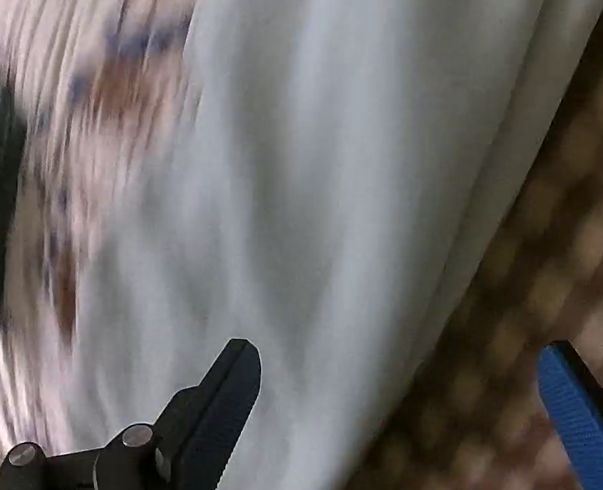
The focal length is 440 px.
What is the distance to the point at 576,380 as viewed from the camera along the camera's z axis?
0.261ft

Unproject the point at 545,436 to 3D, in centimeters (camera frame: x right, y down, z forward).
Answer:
(8.4, 7.1, 12.8)

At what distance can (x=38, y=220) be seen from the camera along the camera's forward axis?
412 mm

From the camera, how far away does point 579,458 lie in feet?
0.236

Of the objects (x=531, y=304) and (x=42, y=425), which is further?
(x=42, y=425)

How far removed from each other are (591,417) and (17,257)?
564mm

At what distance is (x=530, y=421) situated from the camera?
13.2 cm

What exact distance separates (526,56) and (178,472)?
0.146m

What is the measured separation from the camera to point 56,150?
382 mm

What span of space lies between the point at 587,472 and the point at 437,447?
0.094m

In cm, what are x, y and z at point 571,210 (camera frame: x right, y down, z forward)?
(8.8, -1.1, 12.3)

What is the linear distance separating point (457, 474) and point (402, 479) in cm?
2.6

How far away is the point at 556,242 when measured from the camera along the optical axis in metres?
0.127

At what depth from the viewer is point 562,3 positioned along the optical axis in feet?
0.347

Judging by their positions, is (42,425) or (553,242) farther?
(42,425)

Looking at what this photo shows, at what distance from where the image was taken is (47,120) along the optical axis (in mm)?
398

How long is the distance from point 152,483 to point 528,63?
5.91 inches

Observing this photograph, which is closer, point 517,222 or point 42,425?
point 517,222

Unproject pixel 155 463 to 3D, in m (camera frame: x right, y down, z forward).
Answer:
(-0.030, 0.042, 0.074)

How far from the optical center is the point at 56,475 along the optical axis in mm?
70

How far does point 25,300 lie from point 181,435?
48.0 cm
